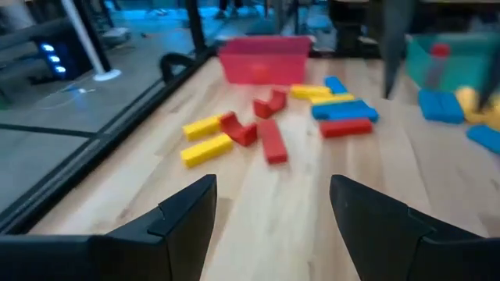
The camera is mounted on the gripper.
**If y counts upward from the bottom of the image, does max(y of the red block @ (333, 129), y of the blue block @ (332, 82)) equal the y of the red block @ (333, 129)?**
no

**Suppose a check flags an error unless the blue block @ (332, 82) sits right of the gripper from the camera's view. Would the check pass?**
yes

